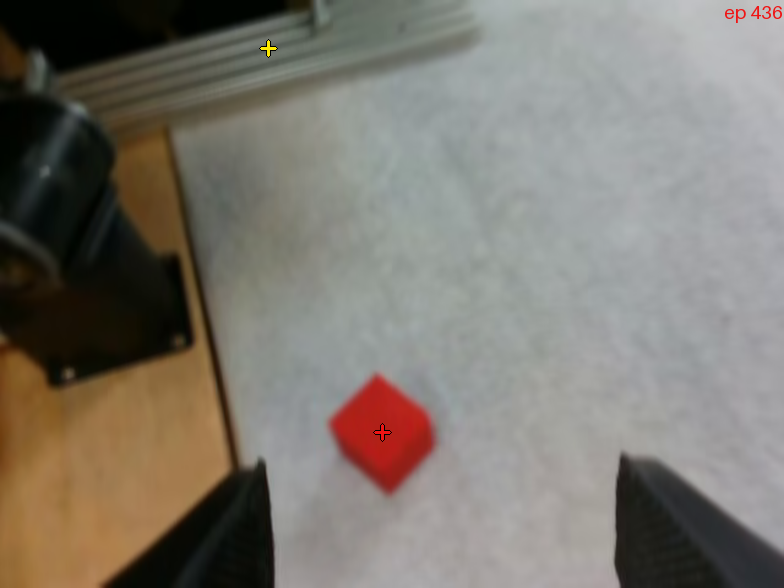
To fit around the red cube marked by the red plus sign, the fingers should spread 2.1 inches.
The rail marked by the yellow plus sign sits 23.5 inches from the camera.
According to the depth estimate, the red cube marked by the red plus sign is 14.9 inches from the camera.
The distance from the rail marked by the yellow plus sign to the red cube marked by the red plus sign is 14.1 inches.
